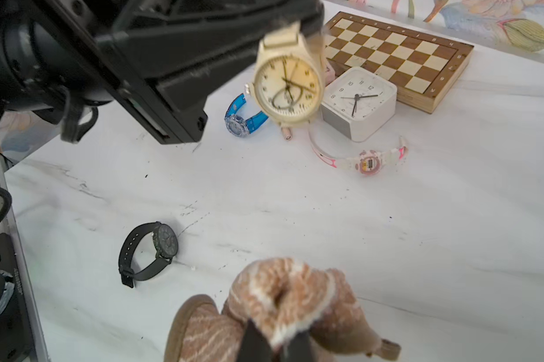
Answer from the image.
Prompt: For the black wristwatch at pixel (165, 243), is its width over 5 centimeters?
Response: Yes.

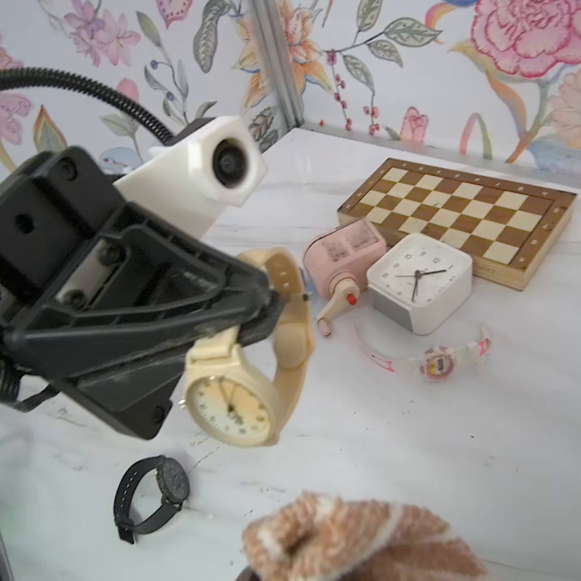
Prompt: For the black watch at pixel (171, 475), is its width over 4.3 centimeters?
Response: Yes.

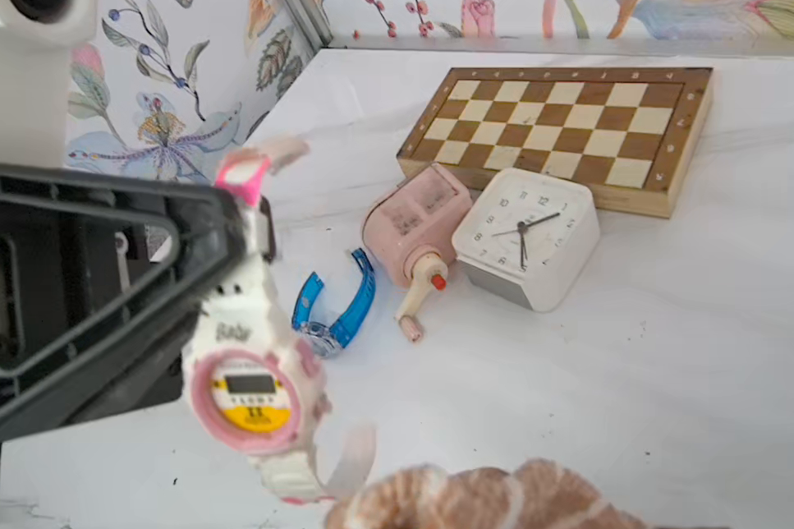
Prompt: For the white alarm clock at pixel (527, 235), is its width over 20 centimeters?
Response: No.

